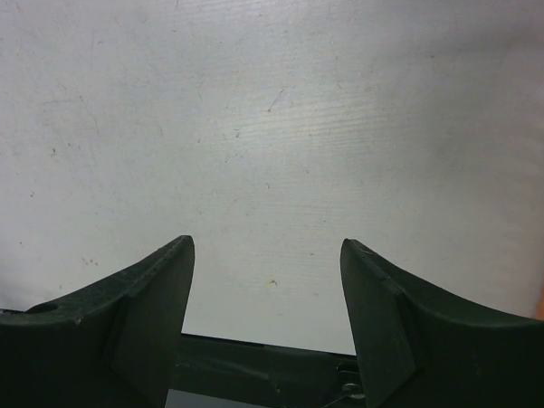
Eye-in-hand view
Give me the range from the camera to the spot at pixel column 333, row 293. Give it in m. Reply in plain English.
The spot at pixel column 333, row 293 appears at a camera distance of 0.361 m.
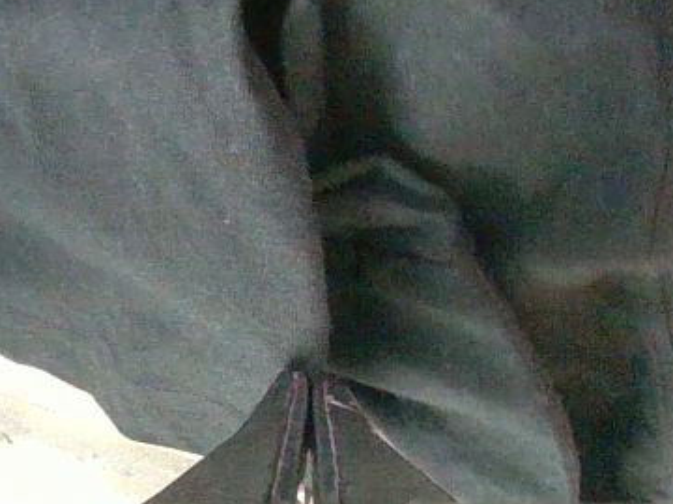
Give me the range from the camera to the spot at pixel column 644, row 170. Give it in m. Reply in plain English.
The spot at pixel column 644, row 170 appears at a camera distance of 0.125 m.
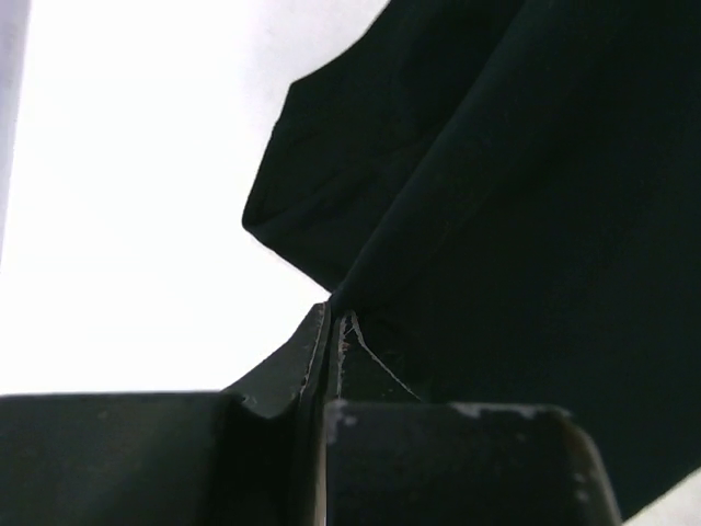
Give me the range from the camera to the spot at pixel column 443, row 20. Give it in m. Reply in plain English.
The spot at pixel column 443, row 20 appears at a camera distance of 0.198 m.
